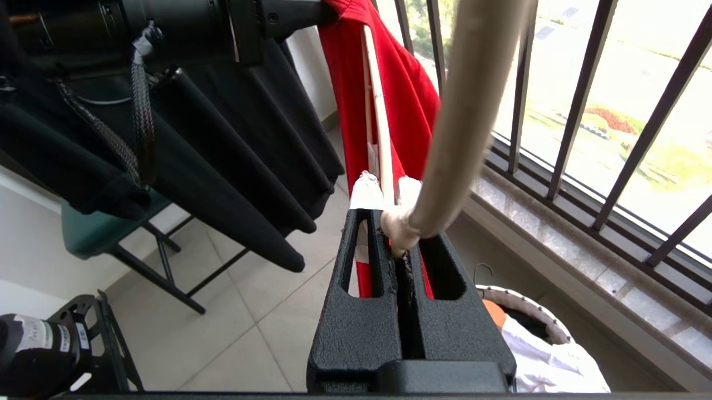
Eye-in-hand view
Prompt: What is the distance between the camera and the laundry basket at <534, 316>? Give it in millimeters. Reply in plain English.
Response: From where the picture was taken, the laundry basket at <534, 316> is about 857 mm away.

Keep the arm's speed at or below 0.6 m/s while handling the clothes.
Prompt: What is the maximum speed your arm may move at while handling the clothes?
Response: The arm may move at up to 0.6 m/s.

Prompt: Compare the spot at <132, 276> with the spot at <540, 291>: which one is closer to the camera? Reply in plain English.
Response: The spot at <132, 276> and the spot at <540, 291> differ in depth, and the closer of them is the spot at <540, 291>.

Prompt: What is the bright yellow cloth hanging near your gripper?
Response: The cloth hanging near your gripper is red, not yellow, and it looks like a garment.

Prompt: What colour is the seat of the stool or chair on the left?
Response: The seat is dark green.

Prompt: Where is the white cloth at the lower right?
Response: The white cloth is in the round basket on the floor, draped over its edge.

